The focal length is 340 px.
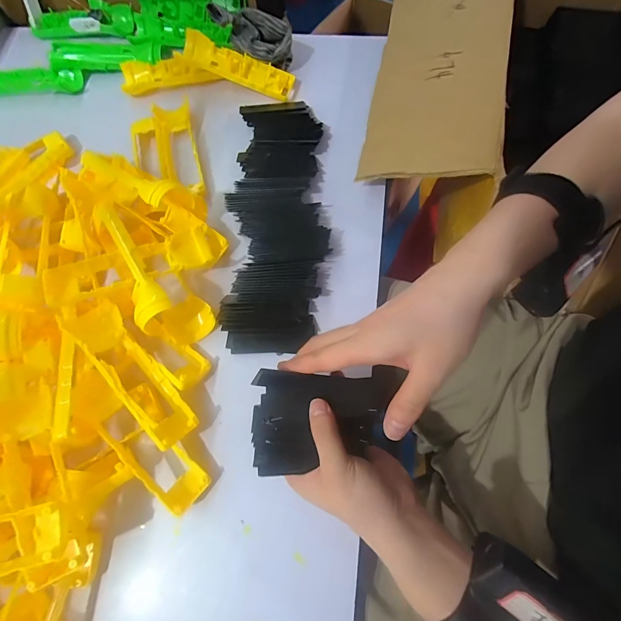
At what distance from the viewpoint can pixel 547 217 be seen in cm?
22.6

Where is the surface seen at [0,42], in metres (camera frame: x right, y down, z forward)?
(-0.524, -0.453, 0.575)

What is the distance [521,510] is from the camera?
0.299 meters

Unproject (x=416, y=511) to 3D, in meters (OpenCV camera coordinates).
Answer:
(0.083, 0.158, 0.269)

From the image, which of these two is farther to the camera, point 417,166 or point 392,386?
point 417,166

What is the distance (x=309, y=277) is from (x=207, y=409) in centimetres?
17.9

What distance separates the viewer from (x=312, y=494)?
281 millimetres

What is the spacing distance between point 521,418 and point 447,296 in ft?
0.555

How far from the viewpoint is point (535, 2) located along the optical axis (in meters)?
0.532

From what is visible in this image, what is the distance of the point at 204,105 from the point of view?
0.482 m

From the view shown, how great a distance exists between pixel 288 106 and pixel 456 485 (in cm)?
52.5

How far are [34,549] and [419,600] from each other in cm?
30.6

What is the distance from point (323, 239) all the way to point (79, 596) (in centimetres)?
41.9

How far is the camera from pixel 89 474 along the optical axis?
317 millimetres

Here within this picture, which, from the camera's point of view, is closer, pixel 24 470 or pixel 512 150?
pixel 24 470

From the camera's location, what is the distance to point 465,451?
1.269 ft

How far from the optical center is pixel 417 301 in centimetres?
23.7

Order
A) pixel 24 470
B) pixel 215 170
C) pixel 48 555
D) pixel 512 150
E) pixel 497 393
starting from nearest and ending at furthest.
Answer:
1. pixel 48 555
2. pixel 24 470
3. pixel 497 393
4. pixel 215 170
5. pixel 512 150

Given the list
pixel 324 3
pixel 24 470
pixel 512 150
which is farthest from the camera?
pixel 324 3

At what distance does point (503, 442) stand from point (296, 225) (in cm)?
31.7

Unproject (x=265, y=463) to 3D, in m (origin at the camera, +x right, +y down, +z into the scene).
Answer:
(-0.038, 0.131, 0.289)

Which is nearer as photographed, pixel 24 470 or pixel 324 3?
pixel 24 470

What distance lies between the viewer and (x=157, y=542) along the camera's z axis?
1.081ft
